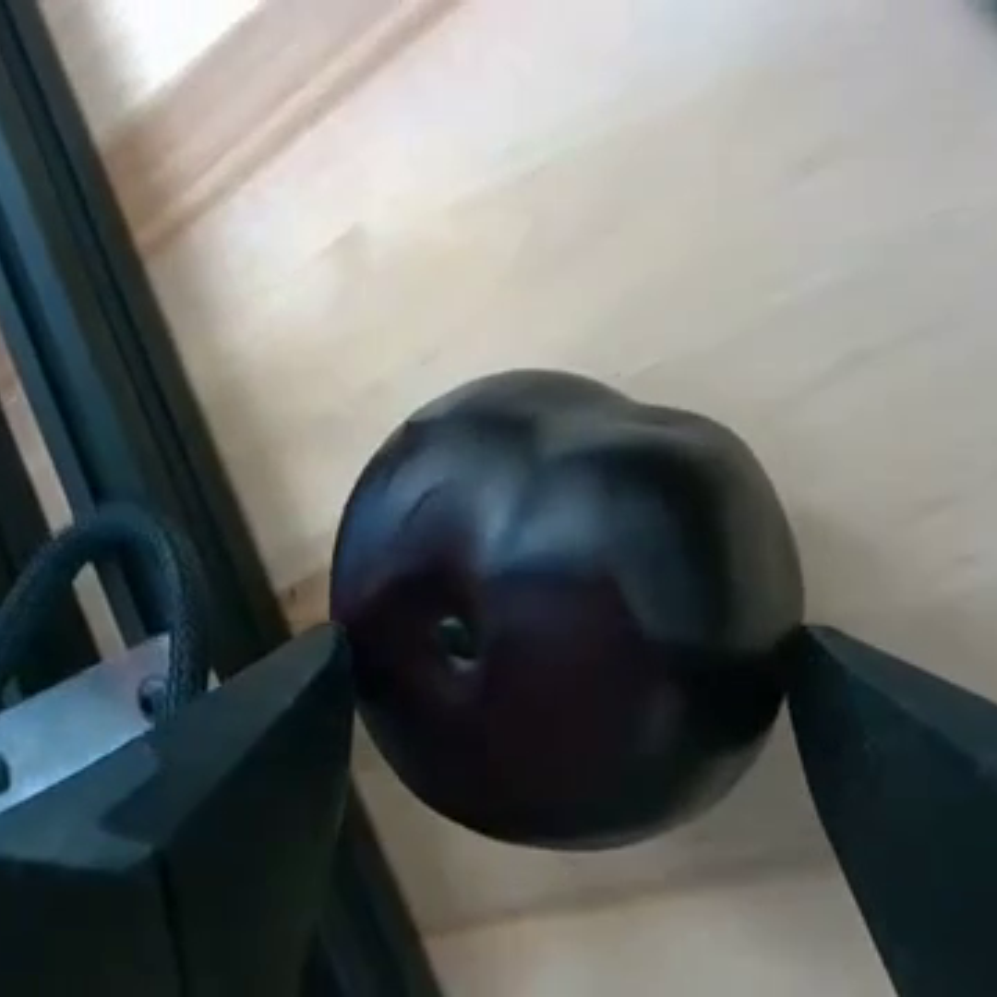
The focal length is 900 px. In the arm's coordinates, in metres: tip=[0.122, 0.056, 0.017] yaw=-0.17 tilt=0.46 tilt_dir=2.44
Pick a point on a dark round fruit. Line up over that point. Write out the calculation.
Dark round fruit: at (566, 646)
Spot straight below the gripper: (578, 663)
Error right in the image: about 0.004 m
Error up in the image: about 0.007 m
Image right, in the arm's axes = (cos(yaw), sin(yaw)) = (cos(-0.17), sin(-0.17)) = (0.986, -0.169)
Image up, in the arm's axes = (-sin(yaw), cos(yaw)) = (0.169, 0.986)
Move = error right * image right + error up * image up = 0.004 * (0.986, -0.169) + 0.007 * (0.169, 0.986) = (0.005, 0.006) m
Target = tip + move = (0.122, 0.056) + (0.005, 0.006) = (0.127, 0.062) m
Length of the move = sqrt(0.005^2 + 0.006^2) = 0.008 m
Already lined up (within 0.02 m)? 0.008 < 0.02, so yes
